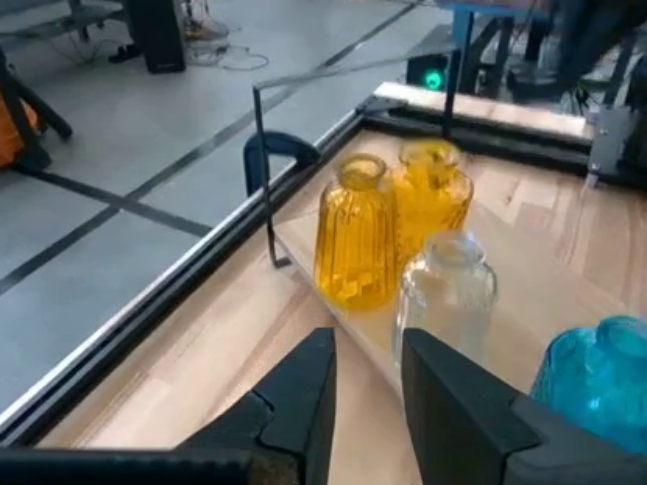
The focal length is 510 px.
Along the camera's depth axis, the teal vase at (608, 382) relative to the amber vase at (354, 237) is closer.
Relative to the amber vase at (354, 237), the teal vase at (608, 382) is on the right in the image.
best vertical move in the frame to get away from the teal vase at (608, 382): up
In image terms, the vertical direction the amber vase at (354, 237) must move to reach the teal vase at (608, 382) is down.
